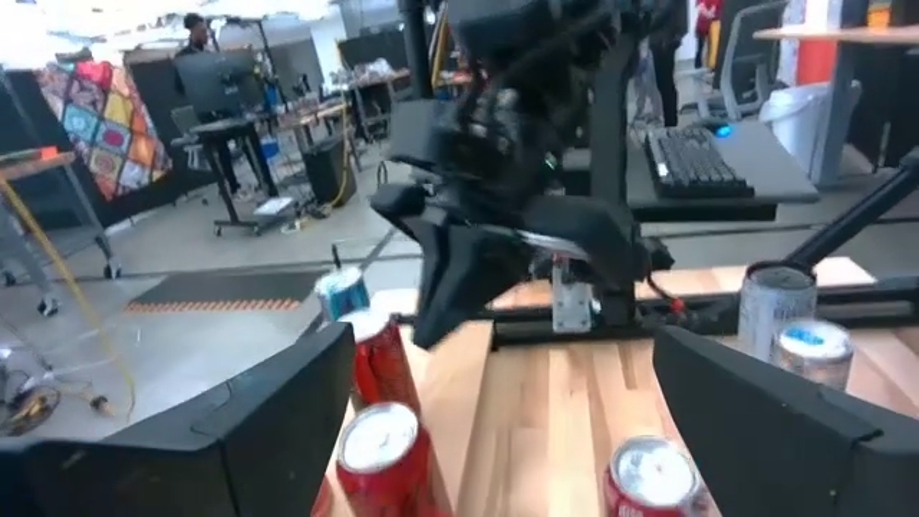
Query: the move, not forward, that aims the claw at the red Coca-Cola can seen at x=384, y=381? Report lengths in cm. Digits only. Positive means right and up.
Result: -8.5, -19.5
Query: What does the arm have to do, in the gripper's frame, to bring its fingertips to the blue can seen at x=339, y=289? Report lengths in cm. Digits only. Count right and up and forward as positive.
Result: -14.3, -13.9, 35.6
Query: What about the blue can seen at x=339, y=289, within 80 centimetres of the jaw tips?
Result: yes
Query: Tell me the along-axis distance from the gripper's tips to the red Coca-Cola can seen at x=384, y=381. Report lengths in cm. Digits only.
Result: 27.1
